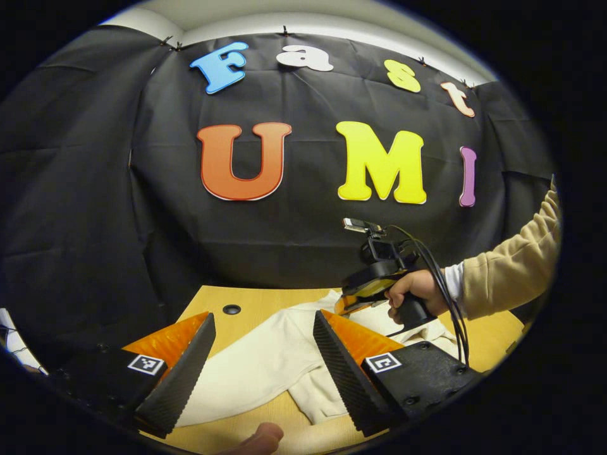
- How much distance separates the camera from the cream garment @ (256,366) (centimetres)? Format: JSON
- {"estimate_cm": 29.5}
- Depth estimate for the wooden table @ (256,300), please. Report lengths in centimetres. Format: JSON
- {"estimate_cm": 58.5}
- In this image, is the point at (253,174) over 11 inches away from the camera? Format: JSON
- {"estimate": true}
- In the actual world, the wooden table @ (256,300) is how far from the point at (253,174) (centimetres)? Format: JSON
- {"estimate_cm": 45.1}
